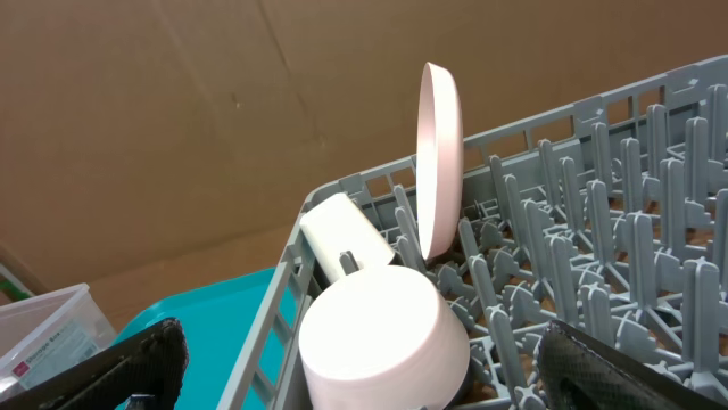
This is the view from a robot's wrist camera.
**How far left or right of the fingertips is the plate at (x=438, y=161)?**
Right 2.2 in

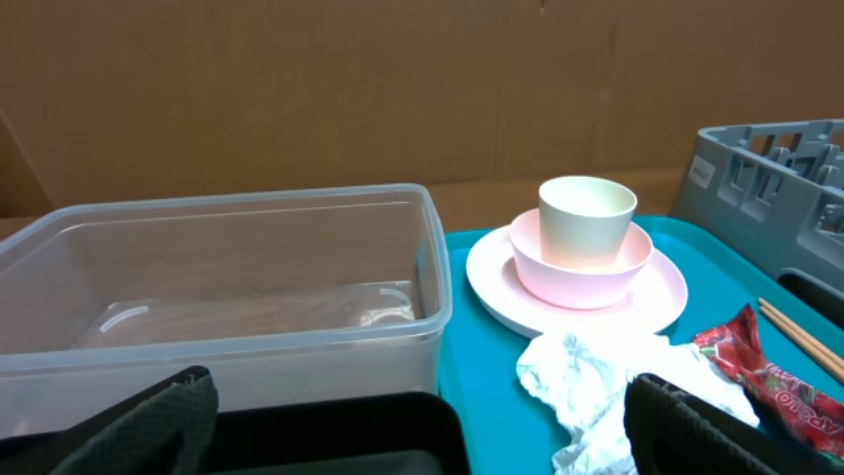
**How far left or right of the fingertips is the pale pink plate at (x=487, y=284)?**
Right 2.2 in

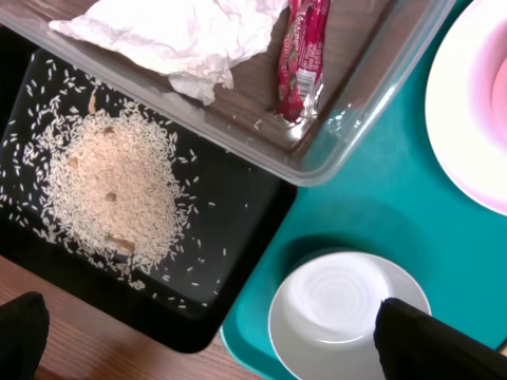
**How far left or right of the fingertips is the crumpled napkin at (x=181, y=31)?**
Left 1.0 in

